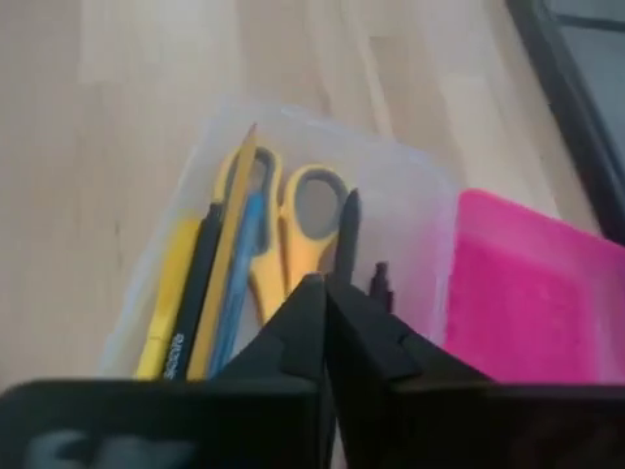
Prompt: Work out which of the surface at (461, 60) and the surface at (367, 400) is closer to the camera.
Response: Closer: the surface at (367, 400)

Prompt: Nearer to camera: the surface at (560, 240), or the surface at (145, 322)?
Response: The surface at (145, 322), it seems.

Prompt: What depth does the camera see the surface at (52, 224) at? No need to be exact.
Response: Roughly 186 millimeters.

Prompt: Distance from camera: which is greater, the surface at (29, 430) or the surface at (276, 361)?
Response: The surface at (276, 361) sits farther back.

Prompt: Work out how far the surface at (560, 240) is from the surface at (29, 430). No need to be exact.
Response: Best guess: 284 millimeters.

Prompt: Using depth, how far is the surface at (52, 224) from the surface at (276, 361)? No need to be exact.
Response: Best guess: 169 millimeters.

